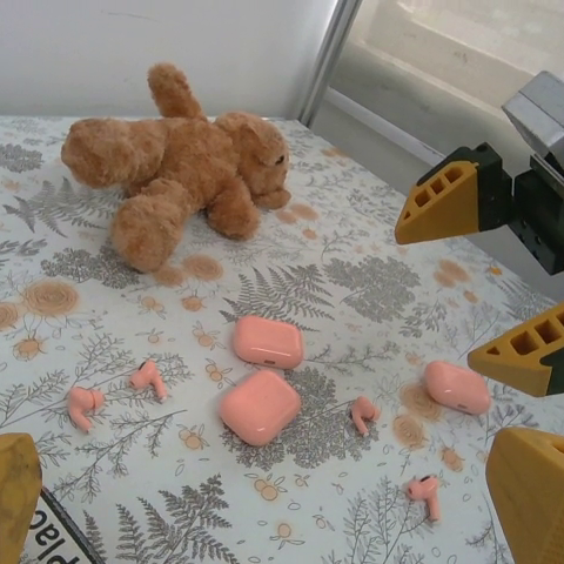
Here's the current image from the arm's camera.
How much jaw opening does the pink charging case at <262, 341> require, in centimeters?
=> 3.8 centimeters
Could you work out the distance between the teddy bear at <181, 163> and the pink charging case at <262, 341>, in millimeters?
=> 213 millimeters
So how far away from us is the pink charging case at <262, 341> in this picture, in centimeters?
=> 37.7 centimeters
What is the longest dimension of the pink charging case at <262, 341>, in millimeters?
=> 59 millimeters
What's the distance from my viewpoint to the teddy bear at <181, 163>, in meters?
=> 0.476 meters
